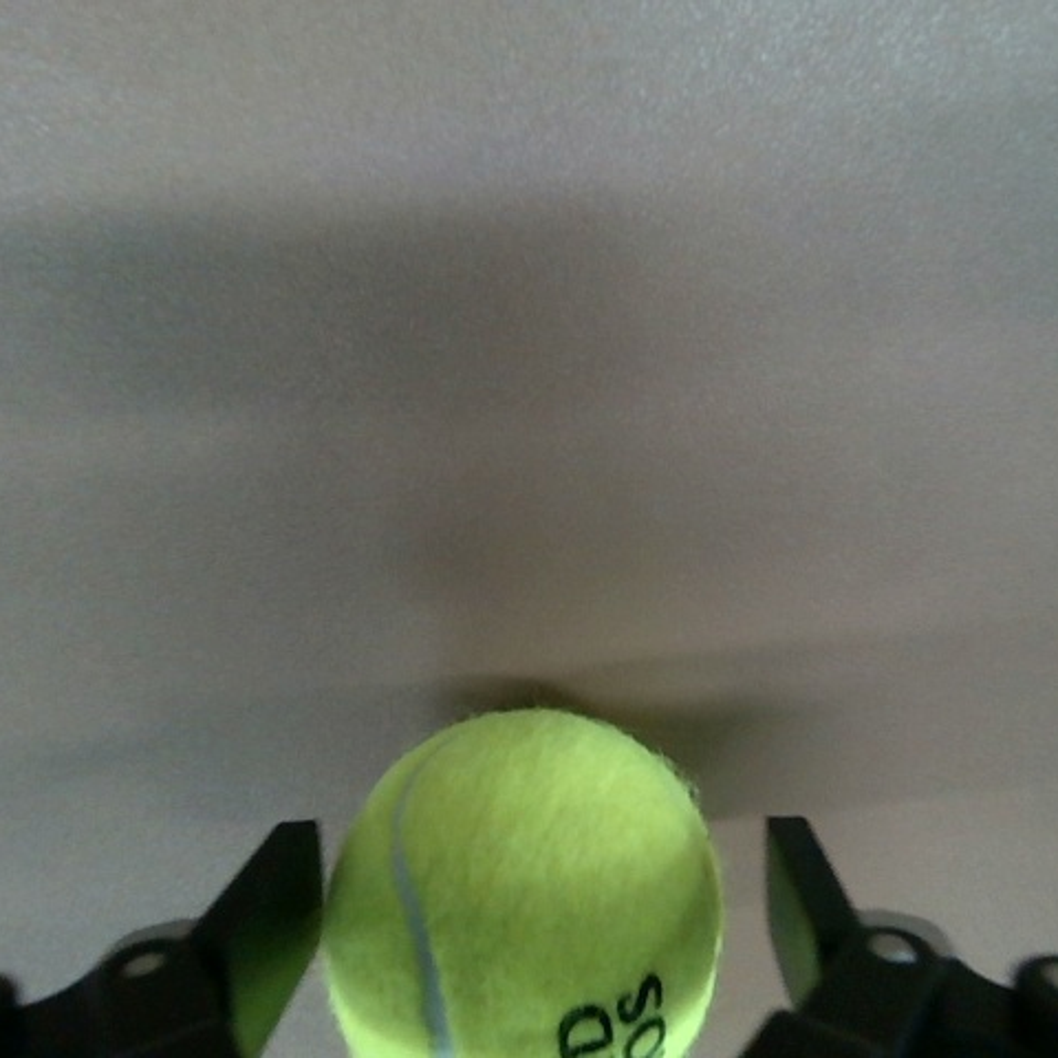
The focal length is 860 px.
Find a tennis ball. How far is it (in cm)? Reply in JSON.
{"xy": [523, 902], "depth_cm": 11.2}
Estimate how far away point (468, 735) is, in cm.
13.1
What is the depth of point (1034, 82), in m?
0.126
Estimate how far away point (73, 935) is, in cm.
19.1
